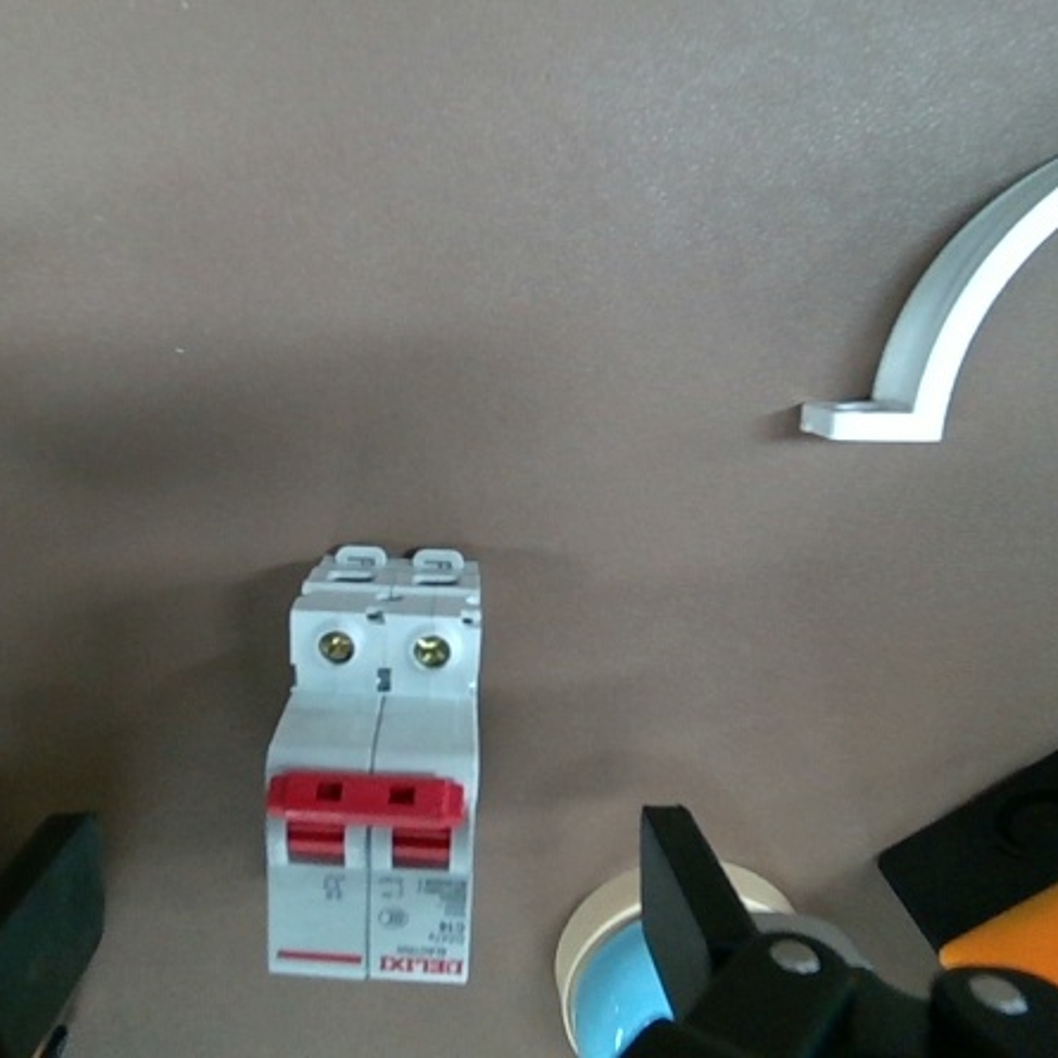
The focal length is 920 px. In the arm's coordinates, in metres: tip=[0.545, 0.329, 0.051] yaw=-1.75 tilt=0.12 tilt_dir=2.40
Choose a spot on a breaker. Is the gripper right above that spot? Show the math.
Breaker: at (374, 742)
Going straight down, the gripper lands at: (370, 826)
Error right in the image ~ 0.002 m
Error up in the image ~ 0.019 m
Image right, in the arm's axes = (cos(yaw), sin(yaw)) = (cos(-1.75), sin(-1.75)) = (-0.178, -0.984)
Image up, in the arm's axes = (-sin(yaw), cos(yaw)) = (0.984, -0.178)
Move = error right * image right + error up * image up = 0.002 * (-0.178, -0.984) + 0.019 * (0.984, -0.178) = (0.018, -0.005) m
Goal = tip + move = (0.545, 0.329) + (0.018, -0.005) = (0.563, 0.324) m
Length of the move = sqrt(0.018**2 + (-0.005)**2) = 0.019 m
Lined up (within 0.02 m)? 0.019 < 0.02, so yes
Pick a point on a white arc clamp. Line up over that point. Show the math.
White arc clamp: at (940, 319)
Going straight down, the gripper lands at: (370, 826)
Error right in the image ~ 0.109 m
Error up in the image ~ 0.087 m
Image right, in the arm's axes = (cos(yaw), sin(yaw)) = (cos(-1.75), sin(-1.75)) = (-0.178, -0.984)
Image up, in the arm's axes = (-sin(yaw), cos(yaw)) = (0.984, -0.178)
Move = error right * image right + error up * image up = 0.109 * (-0.178, -0.984) + 0.087 * (0.984, -0.178) = (0.066, -0.123) m
Goal = tip + move = (0.545, 0.329) + (0.066, -0.123) = (0.611, 0.206) m
Length of the move = sqrt(0.066**2 + (-0.123)**2) = 0.140 m
Lined up before moving (within 0.02 m)? 0.140 >= 0.02, so no
